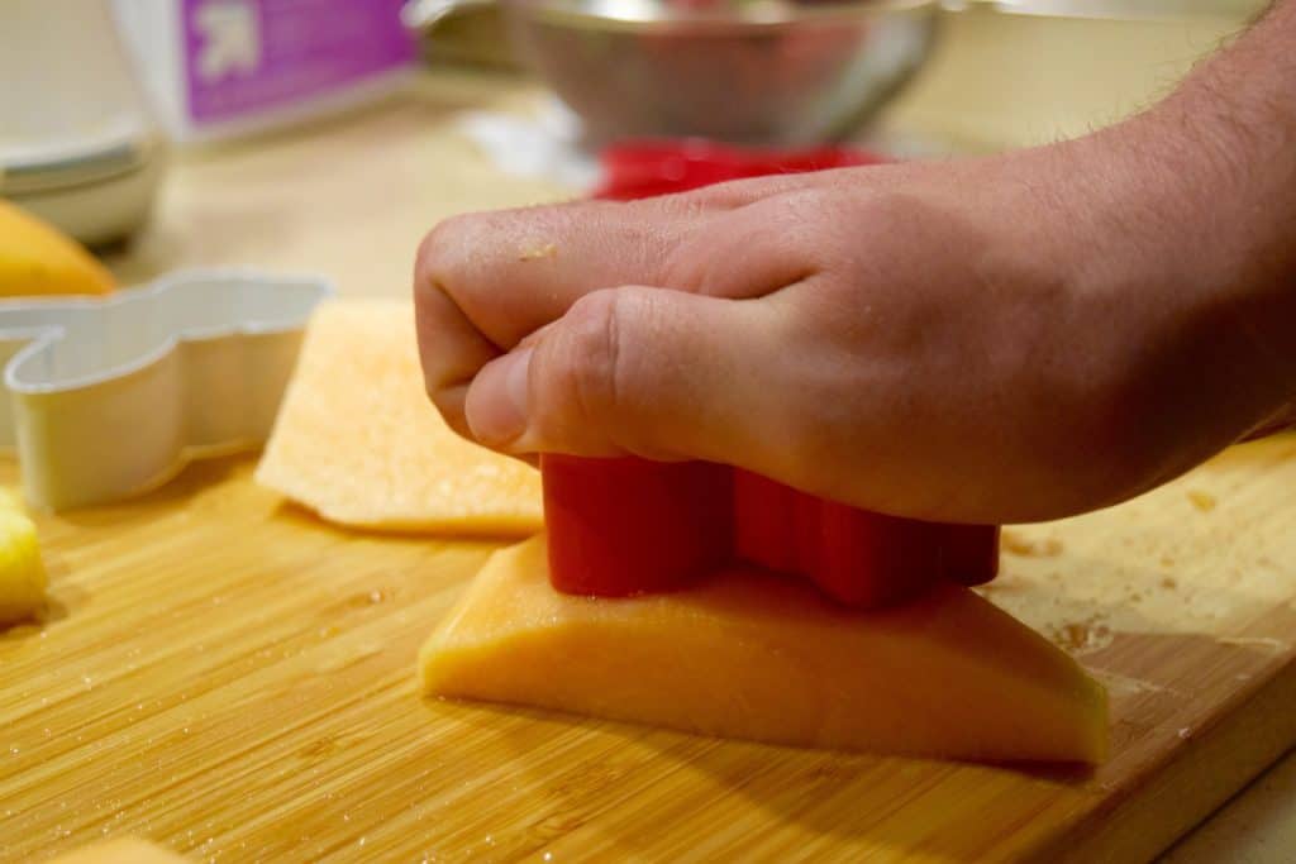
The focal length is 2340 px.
**Question:** Measure the cantaloupe slice seen at (772,664) for me, longest side. Give it in centimetres. Reply in plain English.
**Answer:** The span of the cantaloupe slice seen at (772,664) along its longest direction is 11.5 cm.

**Question:** camera to the cantaloupe slice seen at (772,664) distance pls
Give it in centimetres. Reply in plain English.
**Answer:** The cantaloupe slice seen at (772,664) has a depth from the camera of 40.0 cm.

